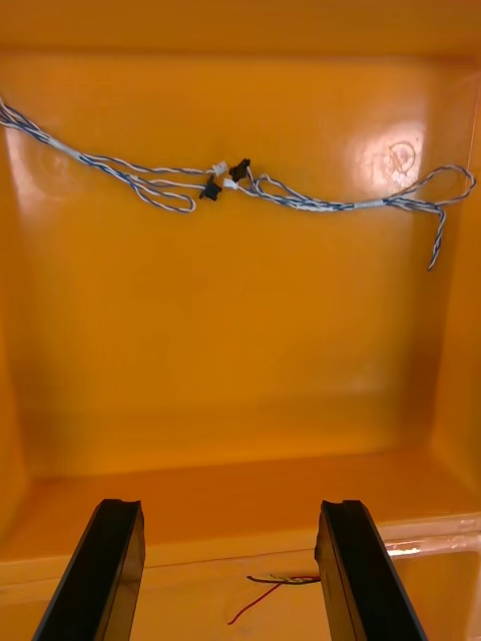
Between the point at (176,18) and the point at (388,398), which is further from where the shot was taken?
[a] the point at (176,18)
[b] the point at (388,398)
b
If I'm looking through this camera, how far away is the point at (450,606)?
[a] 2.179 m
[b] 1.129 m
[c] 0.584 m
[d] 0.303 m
d
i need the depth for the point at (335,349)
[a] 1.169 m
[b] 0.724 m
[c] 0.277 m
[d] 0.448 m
c
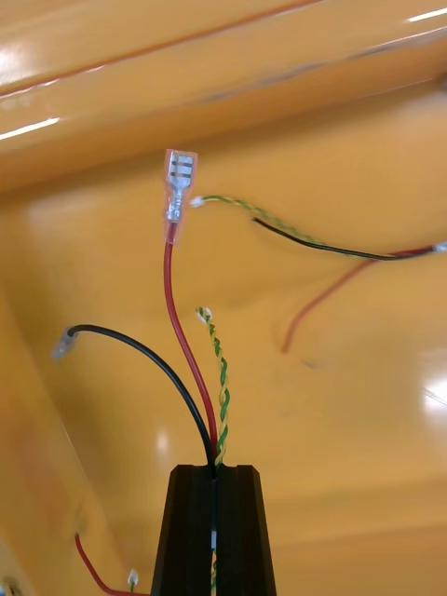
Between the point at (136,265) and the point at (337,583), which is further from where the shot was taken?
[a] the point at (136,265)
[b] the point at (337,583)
b
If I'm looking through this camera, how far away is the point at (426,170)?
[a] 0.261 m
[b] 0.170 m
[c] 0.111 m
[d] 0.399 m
b
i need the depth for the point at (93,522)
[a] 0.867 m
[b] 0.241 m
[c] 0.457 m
b
